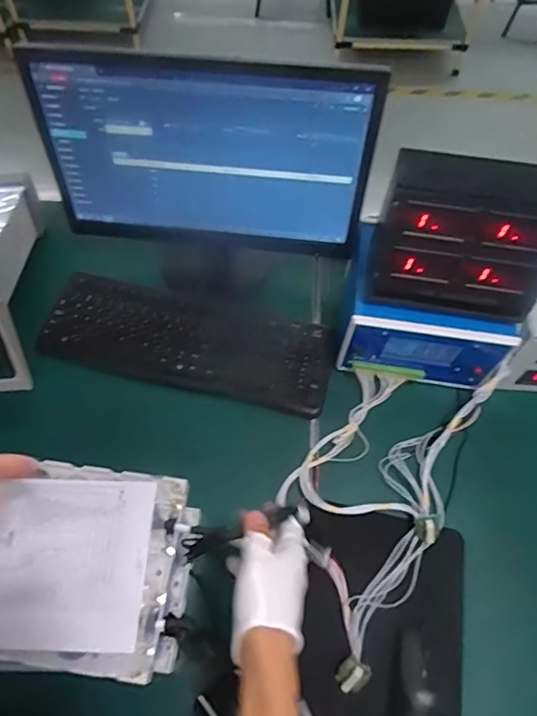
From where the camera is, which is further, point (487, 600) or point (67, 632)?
point (487, 600)

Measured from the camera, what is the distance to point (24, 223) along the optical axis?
783 mm

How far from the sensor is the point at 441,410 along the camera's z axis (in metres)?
0.722

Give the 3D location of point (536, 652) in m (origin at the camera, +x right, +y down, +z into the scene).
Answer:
(0.340, 0.374, 0.667)

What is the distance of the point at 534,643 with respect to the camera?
2.204 feet

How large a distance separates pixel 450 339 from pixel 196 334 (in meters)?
0.356

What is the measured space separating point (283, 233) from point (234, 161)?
133 mm

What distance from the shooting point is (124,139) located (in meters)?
0.649

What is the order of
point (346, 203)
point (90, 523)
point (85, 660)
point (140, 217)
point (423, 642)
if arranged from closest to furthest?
point (85, 660), point (90, 523), point (423, 642), point (346, 203), point (140, 217)

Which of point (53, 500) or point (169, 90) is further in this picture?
point (169, 90)

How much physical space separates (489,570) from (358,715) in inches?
10.91

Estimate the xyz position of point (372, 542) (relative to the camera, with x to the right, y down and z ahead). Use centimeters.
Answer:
(12.9, 22.9, 64.1)

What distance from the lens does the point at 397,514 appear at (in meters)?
0.652

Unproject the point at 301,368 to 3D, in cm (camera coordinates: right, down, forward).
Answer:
(4.7, 1.4, 72.9)

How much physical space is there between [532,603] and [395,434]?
0.280m

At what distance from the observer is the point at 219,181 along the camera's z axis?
0.689m

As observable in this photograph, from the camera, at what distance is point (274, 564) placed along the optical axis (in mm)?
441

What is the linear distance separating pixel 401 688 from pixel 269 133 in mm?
652

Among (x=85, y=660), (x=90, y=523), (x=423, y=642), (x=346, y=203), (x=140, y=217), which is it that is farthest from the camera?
(x=140, y=217)

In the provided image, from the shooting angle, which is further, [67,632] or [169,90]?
[169,90]

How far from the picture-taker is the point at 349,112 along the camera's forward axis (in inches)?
22.87

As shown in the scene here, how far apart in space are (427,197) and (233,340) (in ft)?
1.114

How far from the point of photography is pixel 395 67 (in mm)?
2166
